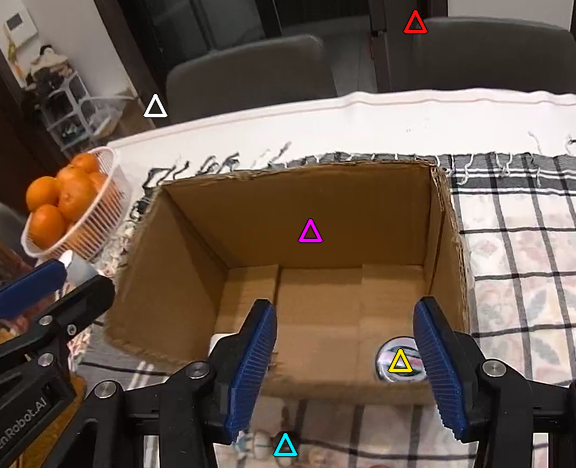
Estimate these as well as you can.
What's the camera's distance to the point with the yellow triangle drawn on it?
244 millimeters.
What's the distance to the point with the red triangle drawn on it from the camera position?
1203 millimeters from the camera.
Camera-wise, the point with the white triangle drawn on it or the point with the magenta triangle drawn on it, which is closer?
The point with the magenta triangle drawn on it is nearer the lens.
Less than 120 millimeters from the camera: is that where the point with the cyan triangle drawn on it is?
No.
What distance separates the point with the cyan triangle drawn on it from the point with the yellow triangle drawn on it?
Just about 130 millimeters.
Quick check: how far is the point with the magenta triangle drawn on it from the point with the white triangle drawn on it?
Somewhere around 1724 millimeters.
